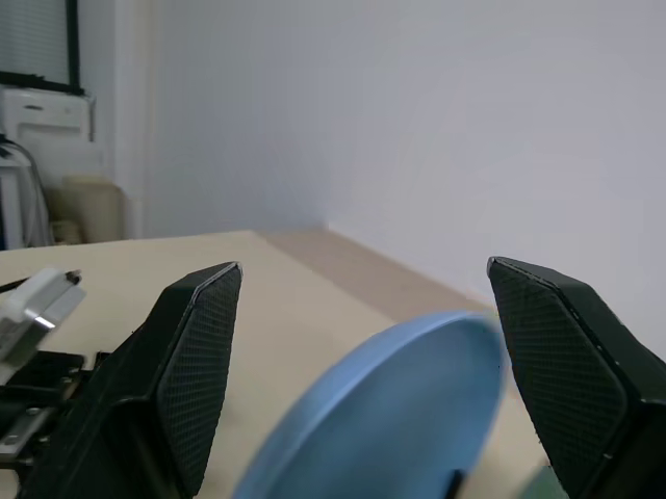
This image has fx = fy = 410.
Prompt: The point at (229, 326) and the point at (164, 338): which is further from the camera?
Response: the point at (229, 326)

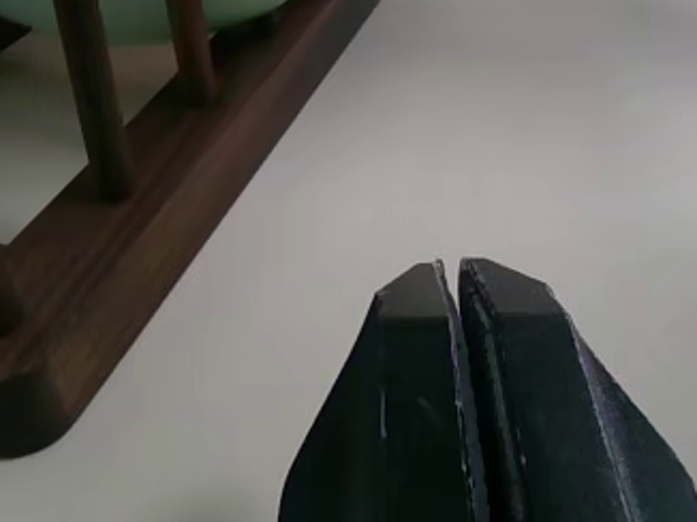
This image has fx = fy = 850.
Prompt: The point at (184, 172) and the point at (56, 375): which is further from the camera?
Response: the point at (184, 172)

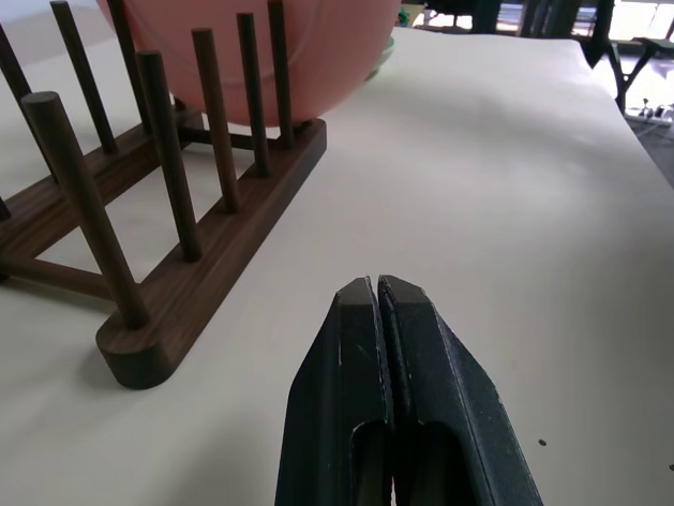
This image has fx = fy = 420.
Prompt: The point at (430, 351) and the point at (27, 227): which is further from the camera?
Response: the point at (27, 227)

